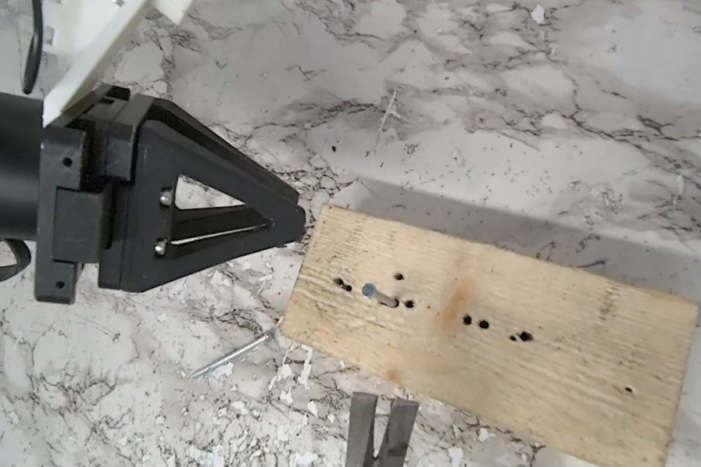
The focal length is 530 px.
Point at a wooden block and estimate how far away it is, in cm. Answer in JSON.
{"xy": [537, 344], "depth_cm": 25.4}
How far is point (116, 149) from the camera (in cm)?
18.8
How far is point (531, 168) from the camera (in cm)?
31.9
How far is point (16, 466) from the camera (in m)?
0.403
